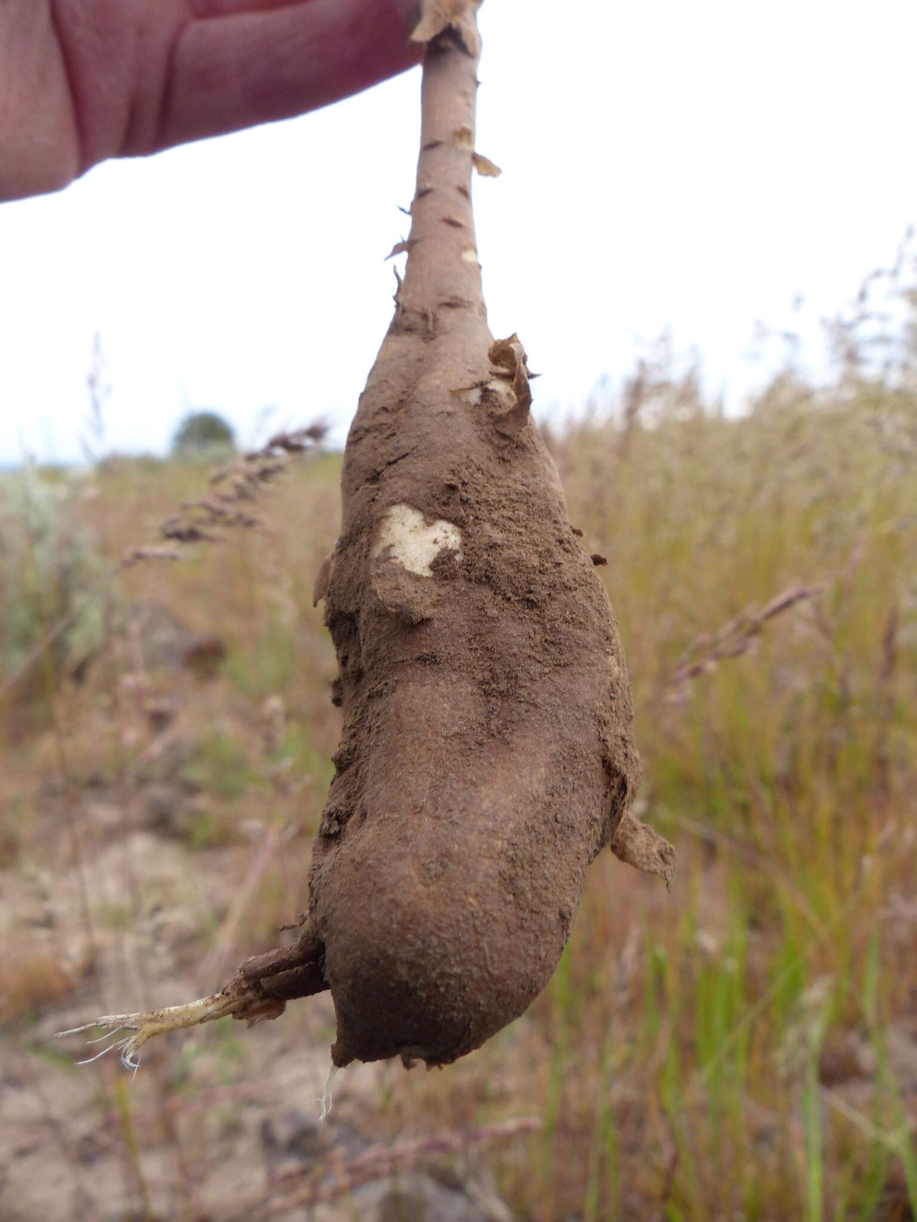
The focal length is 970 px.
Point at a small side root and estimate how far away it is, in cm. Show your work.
Location: (230, 1001)
Endpoints: (81, 1062), (323, 957)
Apparent size = sqrt((323 - 81)**2 + (1062 - 957)**2) = 264 px
True size ~ 3.5 cm
Depth = focal length * true size / apparent size = 970 * 3.5 / 264 = 12.9 cm
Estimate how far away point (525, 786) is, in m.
0.126
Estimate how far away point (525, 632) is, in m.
0.137
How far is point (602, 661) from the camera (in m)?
0.137
